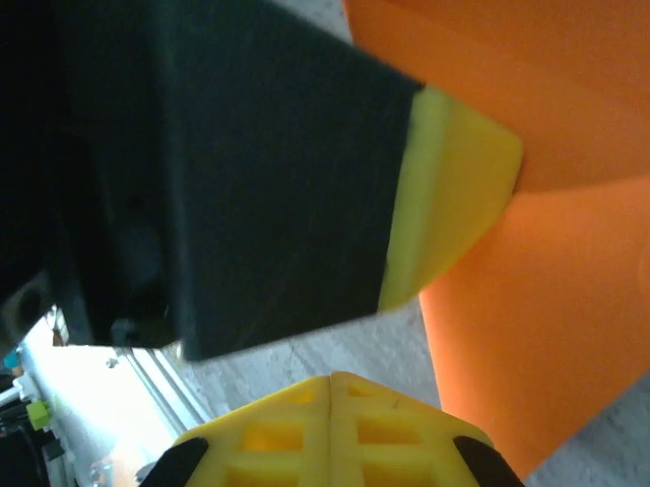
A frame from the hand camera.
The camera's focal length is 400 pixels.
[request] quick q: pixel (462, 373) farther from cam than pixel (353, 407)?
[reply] Yep.
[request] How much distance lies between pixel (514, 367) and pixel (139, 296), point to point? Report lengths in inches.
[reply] About 3.2 in.
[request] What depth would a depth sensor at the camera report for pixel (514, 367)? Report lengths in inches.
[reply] About 3.6 in.
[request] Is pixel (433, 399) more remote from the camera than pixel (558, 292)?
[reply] Yep.
